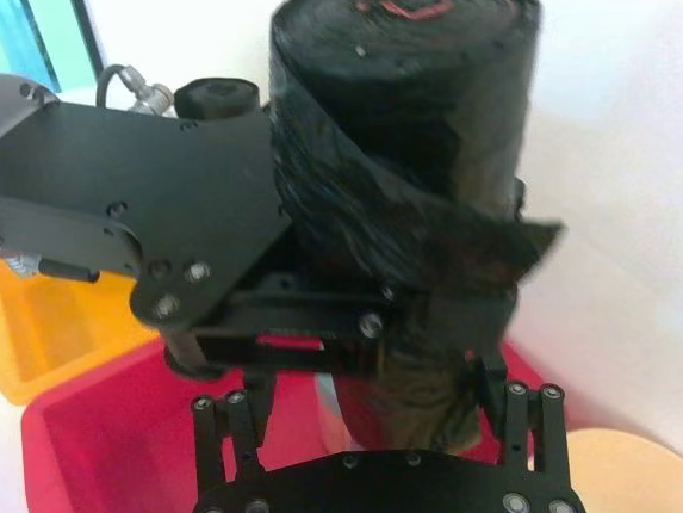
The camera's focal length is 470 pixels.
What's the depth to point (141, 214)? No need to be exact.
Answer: It's 13 centimeters away.
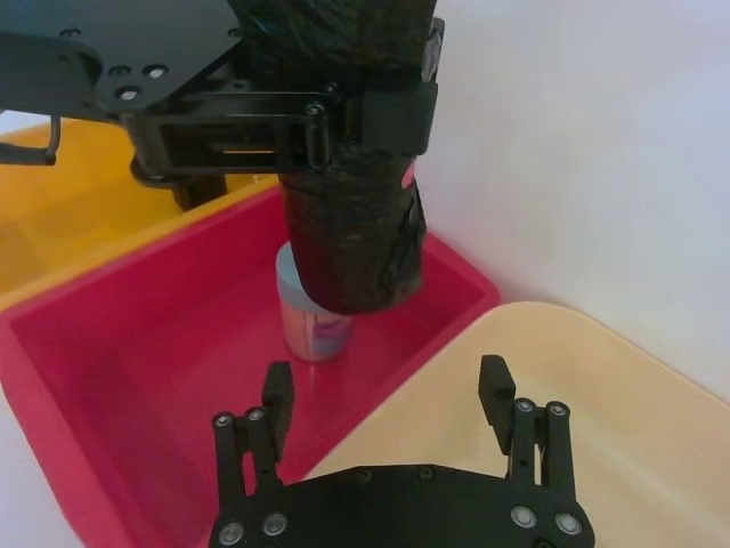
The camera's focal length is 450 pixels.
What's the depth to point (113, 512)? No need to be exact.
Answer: It's 18 centimeters away.
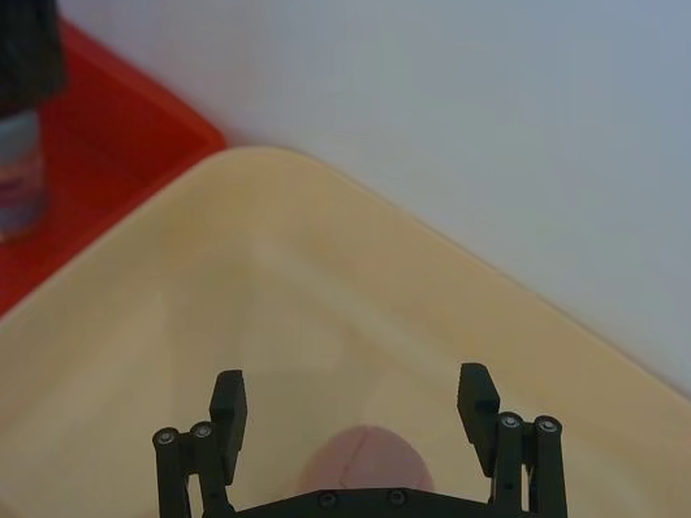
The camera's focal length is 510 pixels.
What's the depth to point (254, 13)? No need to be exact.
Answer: It's 25 centimeters away.
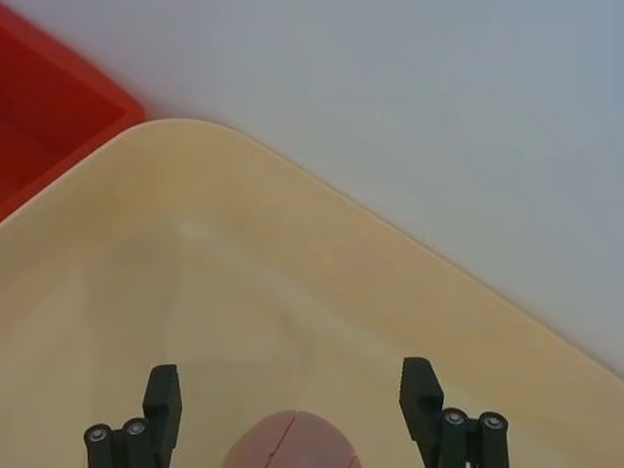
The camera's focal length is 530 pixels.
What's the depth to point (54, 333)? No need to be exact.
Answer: It's 24 centimeters away.
